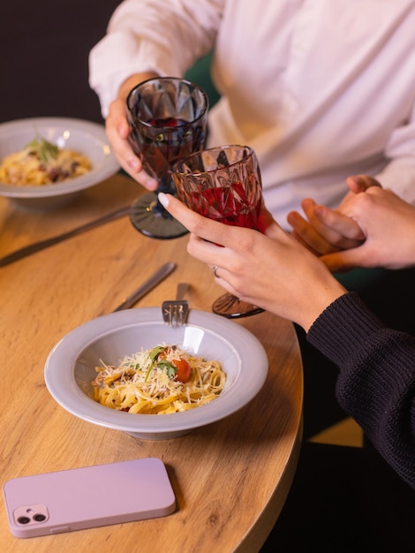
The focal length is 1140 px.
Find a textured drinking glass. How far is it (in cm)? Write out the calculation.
Pixel: (222, 200)
Opposite edges: (215, 148), (240, 316)
Size in pixels = √((240 - 215)² + (316 - 148)²) = 170 px
Actual size ≈ 17.1 cm
Distance = focal length · actual size / size in pixels = 1140 · 17.1 / 170 = 114.7 cm
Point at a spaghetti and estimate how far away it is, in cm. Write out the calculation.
Pixel: (159, 382)
Opposite edges: (94, 386), (224, 377)
Size in pixels = √((224 - 94)² + (386 - 377)²) = 130 px
Actual size ≈ 12.7 cm
Distance = focal length · actual size / size in pixels = 1140 · 12.7 / 130 = 111.4 cm
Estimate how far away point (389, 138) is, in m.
1.59
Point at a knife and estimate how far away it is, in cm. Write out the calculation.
Pixel: (147, 286)
Opposite edges: (113, 312), (175, 263)
Size in pixels = √((175 - 113)² + (312 - 263)²) = 79 px
Actual size ≈ 8.9 cm
Distance = focal length · actual size / size in pixels = 1140 · 8.9 / 79 = 128.4 cm
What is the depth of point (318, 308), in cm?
113.8
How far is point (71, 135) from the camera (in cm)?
157.5
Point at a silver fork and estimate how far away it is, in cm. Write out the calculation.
Pixel: (177, 307)
Opposite edges: (170, 325), (184, 283)
Size in pixels = √((184 - 170)² + (325 - 283)²) = 44 px
Actual size ≈ 4.6 cm
Distance = focal length · actual size / size in pixels = 1140 · 4.6 / 44 = 119.2 cm
